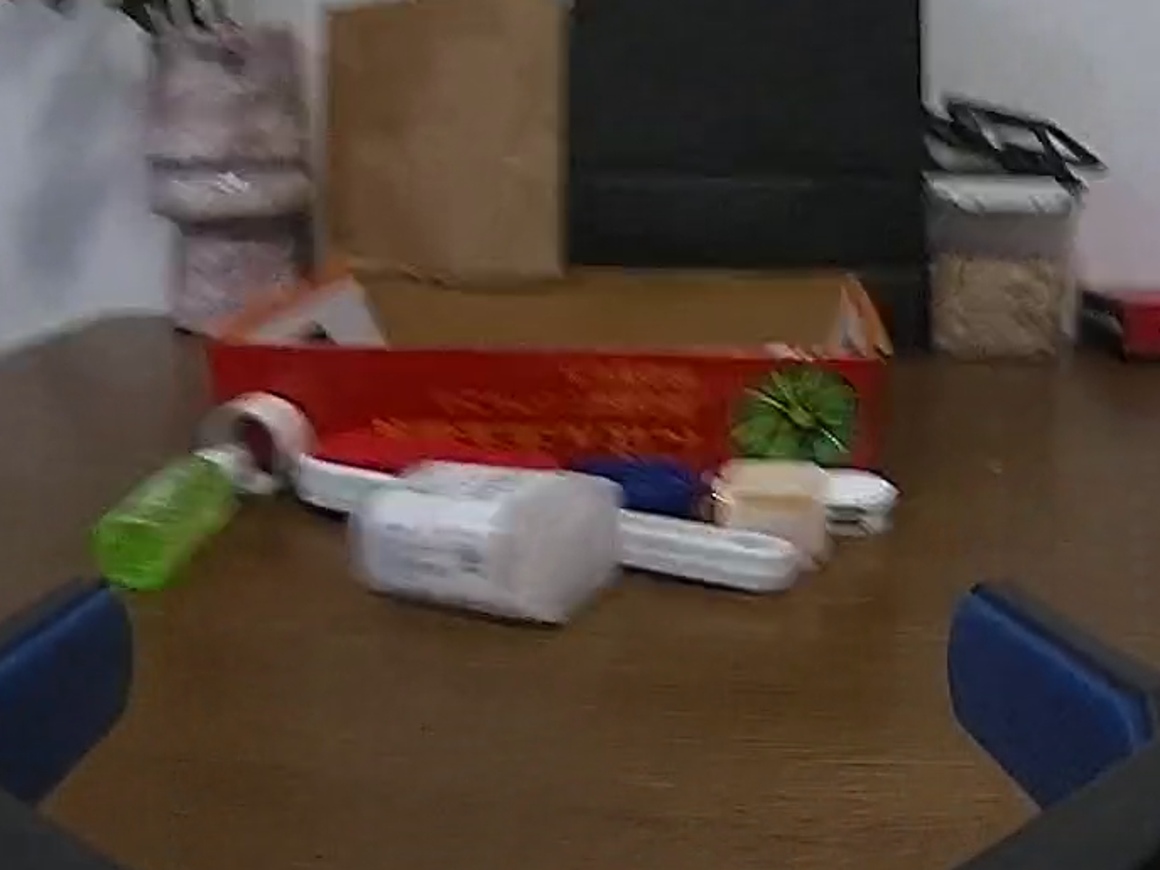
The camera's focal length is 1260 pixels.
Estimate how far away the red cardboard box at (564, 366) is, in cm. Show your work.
Real span ≈ 32.6 cm
Endpoints: (210, 361), (885, 371)
Apparent span = √((885 - 210)² + (371 - 361)²) = 675 px
Depth = focal length × real span / apparent span = 1260 × 32.6 / 675 = 60.9 cm
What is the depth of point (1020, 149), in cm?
83.3
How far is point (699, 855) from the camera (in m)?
0.306
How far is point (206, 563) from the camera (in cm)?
50.9
